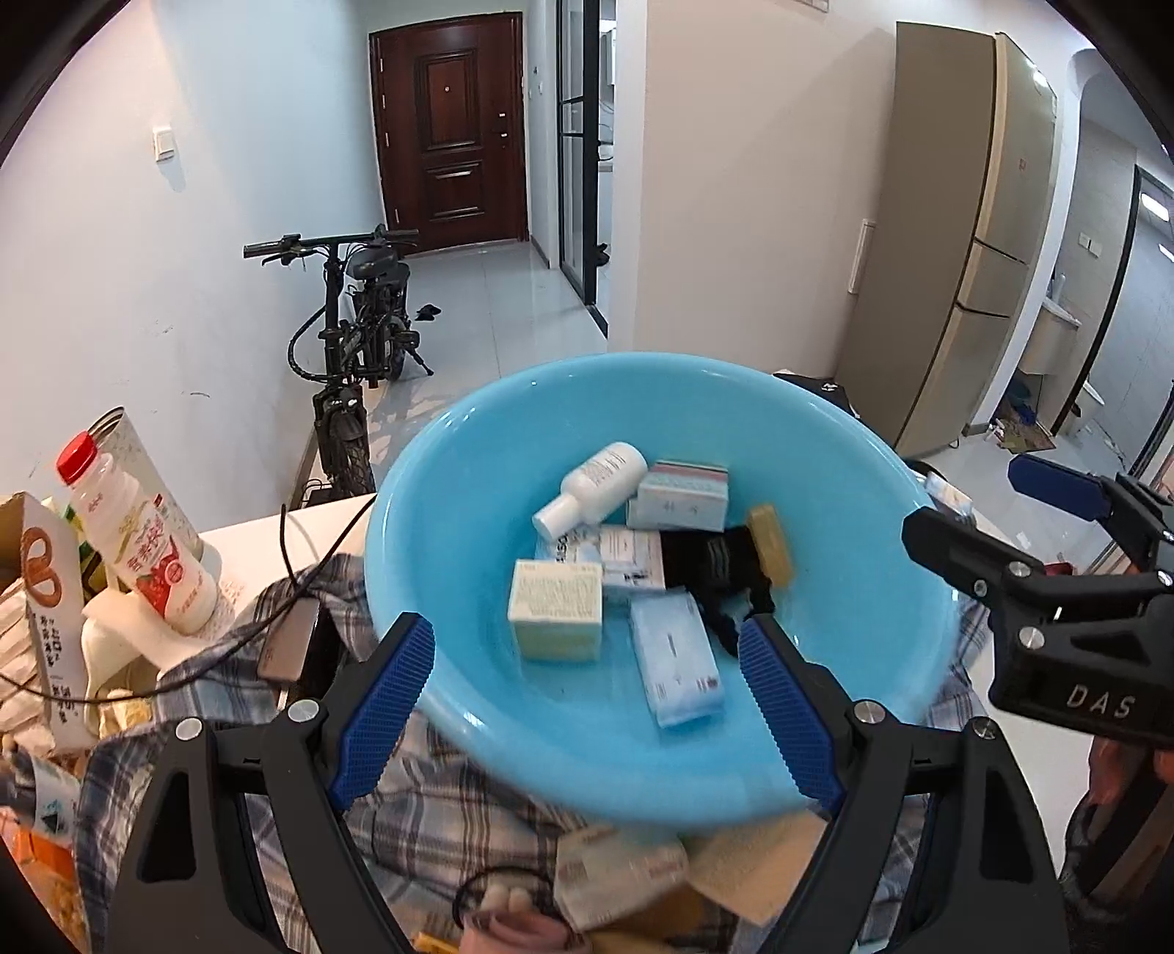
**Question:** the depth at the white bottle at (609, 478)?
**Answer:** 30.3cm

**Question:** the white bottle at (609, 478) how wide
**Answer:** 3.9cm

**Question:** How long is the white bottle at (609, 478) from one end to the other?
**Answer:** 9.1cm

